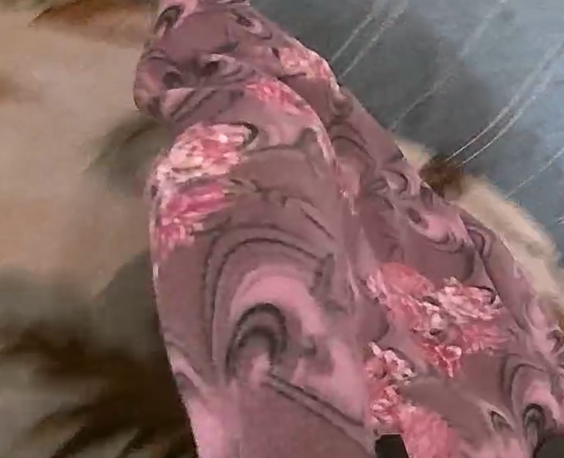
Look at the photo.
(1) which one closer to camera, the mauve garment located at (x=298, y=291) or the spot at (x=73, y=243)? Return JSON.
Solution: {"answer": "mauve garment located at (x=298, y=291)"}
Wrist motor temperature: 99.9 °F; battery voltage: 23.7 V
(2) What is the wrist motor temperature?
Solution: The wrist motor temperature is 99.9 °F.
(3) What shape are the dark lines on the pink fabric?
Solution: Mostly curved swirls
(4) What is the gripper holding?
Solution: Nothing that can be clearly seen
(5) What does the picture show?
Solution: A mauve-pink cloth with a floral and swirl pattern lies bunched up on a blurry tan and brown surface, with a grey-blue area with pale streaks at the upper right.
